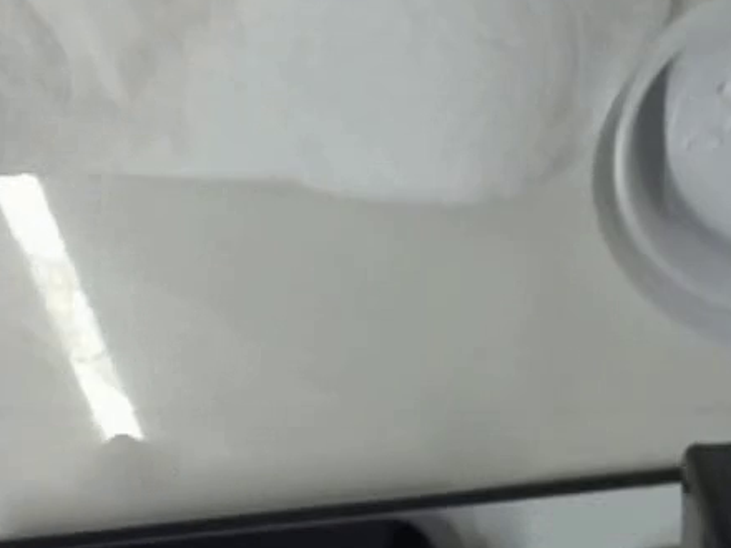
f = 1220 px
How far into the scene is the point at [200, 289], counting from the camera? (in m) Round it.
I'd say 0.30 m.
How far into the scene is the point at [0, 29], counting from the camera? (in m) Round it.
I'd say 0.25 m.
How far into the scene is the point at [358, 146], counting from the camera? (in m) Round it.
I'd say 0.26 m.
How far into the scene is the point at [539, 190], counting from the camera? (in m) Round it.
I'd say 0.26 m.
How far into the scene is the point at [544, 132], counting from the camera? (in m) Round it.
I'd say 0.25 m.
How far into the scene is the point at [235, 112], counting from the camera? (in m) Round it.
I'd say 0.26 m.
